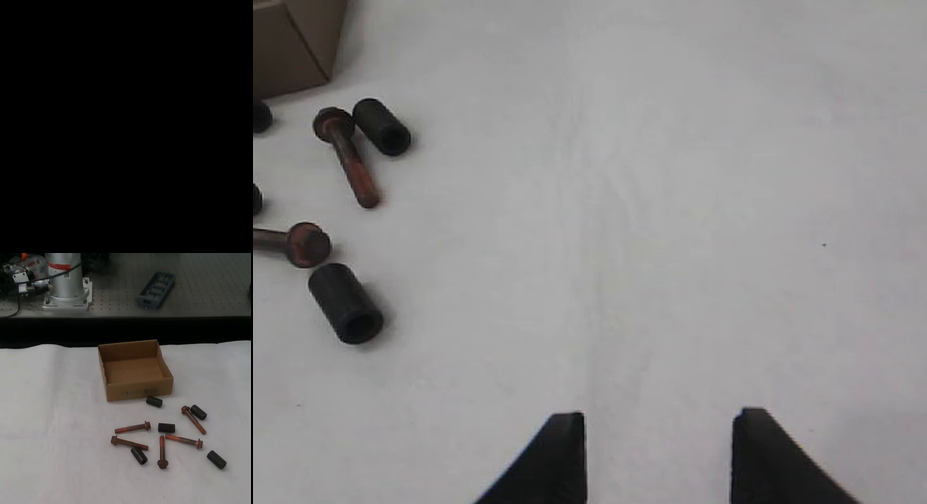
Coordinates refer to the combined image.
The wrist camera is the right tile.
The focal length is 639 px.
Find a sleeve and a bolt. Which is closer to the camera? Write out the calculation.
Sleeve: pixel (346, 304), depth ≈ 25.1 cm
Bolt: pixel (346, 157), depth ≈ 32.4 cm
Depths: 25.1 < 32.4
Answer: sleeve
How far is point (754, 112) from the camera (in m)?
0.324
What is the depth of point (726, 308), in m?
0.248
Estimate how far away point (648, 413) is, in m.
0.223
